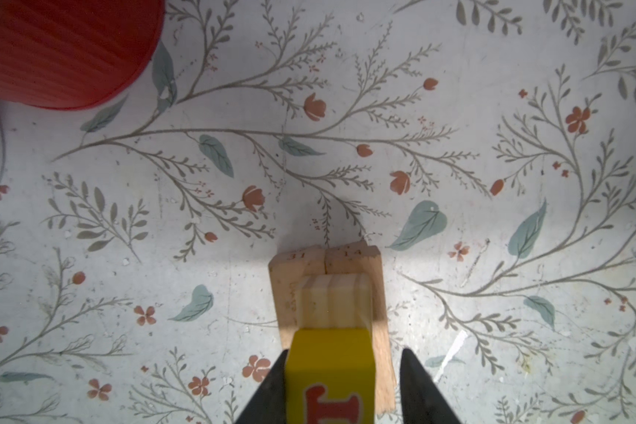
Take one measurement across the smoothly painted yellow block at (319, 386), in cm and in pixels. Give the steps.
Real size ≈ 2.8 cm
Edge pixels: (285, 386), (374, 386)
Size in the image = 374 − 285 = 89 px
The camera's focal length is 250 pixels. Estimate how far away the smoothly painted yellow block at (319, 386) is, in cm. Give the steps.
Distance = focal length × real size / size in the image = 250 × 2.8 / 89 = 7.9 cm
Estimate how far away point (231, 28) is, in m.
0.118
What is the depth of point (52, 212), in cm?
12.9
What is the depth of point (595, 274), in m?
0.144
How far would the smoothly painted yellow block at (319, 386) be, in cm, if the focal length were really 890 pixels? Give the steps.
Distance = focal length × real size / size in the image = 890 × 2.8 / 89 = 28.0 cm
